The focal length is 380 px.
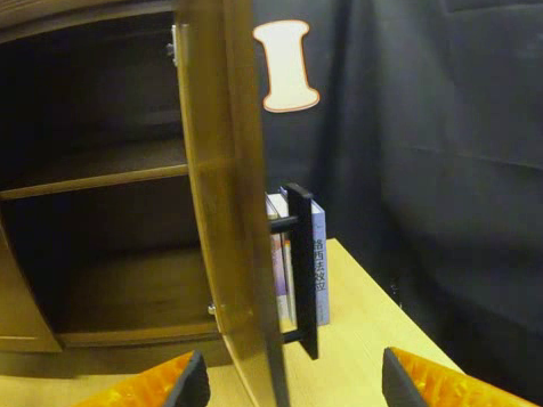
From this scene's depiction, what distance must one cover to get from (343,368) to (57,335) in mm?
468

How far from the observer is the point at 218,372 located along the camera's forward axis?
0.530 metres

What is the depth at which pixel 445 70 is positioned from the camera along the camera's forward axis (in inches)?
28.84

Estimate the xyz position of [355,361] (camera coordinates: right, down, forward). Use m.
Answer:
(0.131, 0.289, 0.523)

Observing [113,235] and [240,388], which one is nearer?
[240,388]

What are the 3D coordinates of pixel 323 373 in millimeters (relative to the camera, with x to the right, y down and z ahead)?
(77, 300, 505)

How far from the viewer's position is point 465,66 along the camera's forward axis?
0.682 metres

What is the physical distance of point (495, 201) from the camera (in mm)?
677

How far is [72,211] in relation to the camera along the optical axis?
2.474 ft

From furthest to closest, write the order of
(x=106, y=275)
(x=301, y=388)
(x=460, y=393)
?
1. (x=106, y=275)
2. (x=301, y=388)
3. (x=460, y=393)

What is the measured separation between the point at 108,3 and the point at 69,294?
0.600 metres

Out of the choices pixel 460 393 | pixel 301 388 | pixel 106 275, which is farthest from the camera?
pixel 106 275

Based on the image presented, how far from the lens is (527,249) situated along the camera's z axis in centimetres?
61.4

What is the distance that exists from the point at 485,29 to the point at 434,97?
0.758 feet

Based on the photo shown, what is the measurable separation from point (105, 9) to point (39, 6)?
9.0cm

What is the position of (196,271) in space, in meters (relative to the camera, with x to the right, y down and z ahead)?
(-0.153, 0.159, 0.722)

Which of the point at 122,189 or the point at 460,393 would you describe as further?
the point at 122,189

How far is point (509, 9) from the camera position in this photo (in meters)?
0.541

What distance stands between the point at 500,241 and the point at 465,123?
307mm

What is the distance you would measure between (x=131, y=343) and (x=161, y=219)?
371mm

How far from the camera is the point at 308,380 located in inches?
19.52

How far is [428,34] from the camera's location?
72.2cm
